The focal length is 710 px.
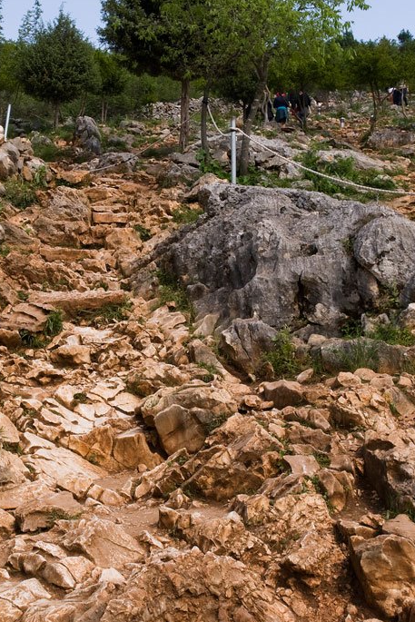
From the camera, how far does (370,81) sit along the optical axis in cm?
2475

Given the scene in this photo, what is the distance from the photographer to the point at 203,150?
14.6 meters

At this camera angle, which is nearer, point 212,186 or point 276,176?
point 212,186

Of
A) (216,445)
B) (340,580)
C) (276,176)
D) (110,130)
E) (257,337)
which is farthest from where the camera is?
(110,130)

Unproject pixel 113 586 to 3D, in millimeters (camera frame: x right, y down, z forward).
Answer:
(-499, 1462, 3842)

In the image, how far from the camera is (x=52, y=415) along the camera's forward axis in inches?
241

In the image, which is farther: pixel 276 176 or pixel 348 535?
pixel 276 176

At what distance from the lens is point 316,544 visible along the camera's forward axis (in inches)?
172

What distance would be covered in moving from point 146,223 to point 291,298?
4208mm

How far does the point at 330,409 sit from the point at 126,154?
1060cm

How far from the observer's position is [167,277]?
29.8 ft

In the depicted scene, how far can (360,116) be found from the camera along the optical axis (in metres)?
29.8

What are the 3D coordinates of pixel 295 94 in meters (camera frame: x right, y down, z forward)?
(3.88, -9.52, 30.92)

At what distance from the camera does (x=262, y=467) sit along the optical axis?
515 cm

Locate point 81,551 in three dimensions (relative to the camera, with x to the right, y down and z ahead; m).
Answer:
(-0.74, 1.41, 4.21)

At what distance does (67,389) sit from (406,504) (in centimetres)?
331

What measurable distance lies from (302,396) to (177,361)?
5.07 feet

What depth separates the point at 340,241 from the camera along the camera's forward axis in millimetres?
7969

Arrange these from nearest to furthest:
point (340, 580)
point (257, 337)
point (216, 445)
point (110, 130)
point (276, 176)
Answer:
point (340, 580)
point (216, 445)
point (257, 337)
point (276, 176)
point (110, 130)

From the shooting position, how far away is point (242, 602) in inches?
155

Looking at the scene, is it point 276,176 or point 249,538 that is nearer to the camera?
point 249,538

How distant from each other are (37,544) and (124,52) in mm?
17986

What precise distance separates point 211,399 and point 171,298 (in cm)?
284
